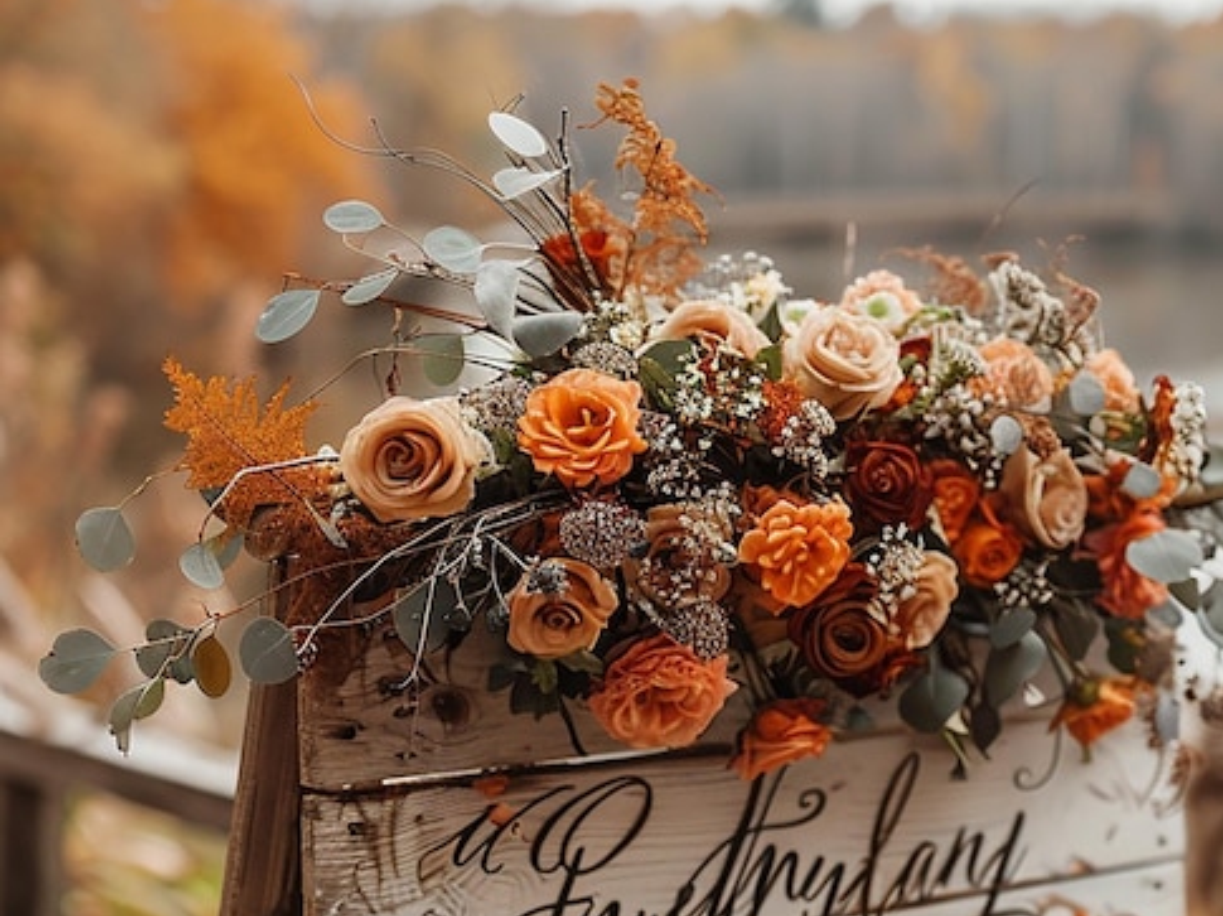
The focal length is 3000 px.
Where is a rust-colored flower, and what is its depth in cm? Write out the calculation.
Location: (661, 695)
Edges: (591, 710), (730, 680)
Size in the image = sqrt((730 - 591)^2 + (710 - 680)^2) = 142 px
Actual size: about 6.8 cm
Depth = focal length * actual size / size in the image = 3000 * 6.8 / 142 = 143.7 cm
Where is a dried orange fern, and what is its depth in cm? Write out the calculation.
Location: (243, 442)
Edges: (165, 374), (311, 498)
Size in the image = sqrt((311 - 165)^2 + (498 - 374)^2) = 192 px
Actual size: about 9.0 cm
Depth = focal length * actual size / size in the image = 3000 * 9.0 / 192 = 140.6 cm
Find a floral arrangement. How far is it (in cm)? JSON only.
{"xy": [727, 488], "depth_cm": 145.0}
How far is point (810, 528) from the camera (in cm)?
145.5
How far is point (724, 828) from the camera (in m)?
1.564
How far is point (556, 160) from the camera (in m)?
1.502
